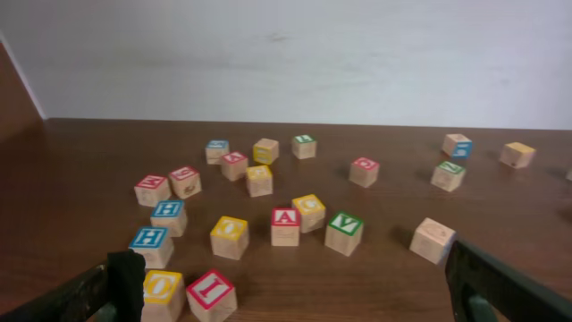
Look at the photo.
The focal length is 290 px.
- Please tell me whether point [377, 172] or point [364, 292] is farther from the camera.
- Point [377, 172] lies farther out.
